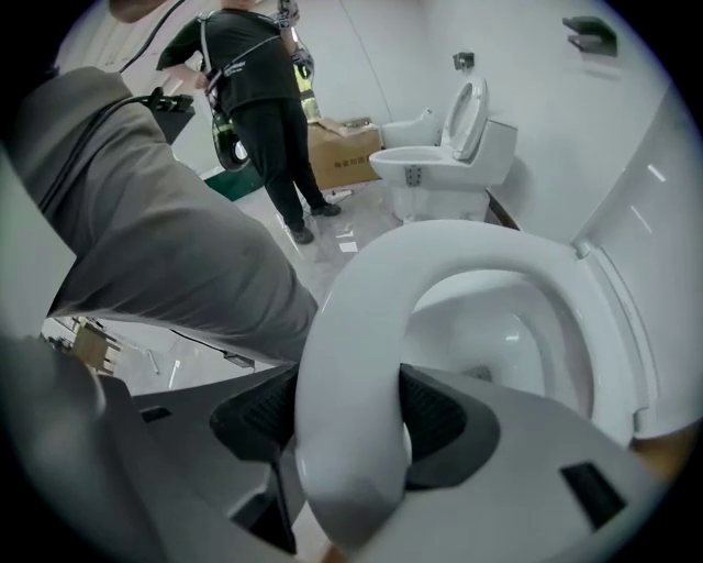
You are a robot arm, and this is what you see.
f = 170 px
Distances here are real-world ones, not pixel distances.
Calculate the distance from the point at x=316, y=263 to the point at x=419, y=179.
68.6 cm.
Which of the point at x=408, y=188 and the point at x=226, y=192 is the camera farther from?
The point at x=226, y=192.
When you look at this photo, can you tell me which of the two, the point at x=240, y=180 or the point at x=302, y=250, is positioned farther away from the camera that took it?
The point at x=240, y=180.
Between the point at x=408, y=188 and the point at x=226, y=192, how far is it?
272.7 cm.
How far is the point at x=240, y=180 located from the point at x=302, y=250?
213.2 cm.
Looking at this photo, what's the depth of the point at x=316, y=263?
94.9 cm.
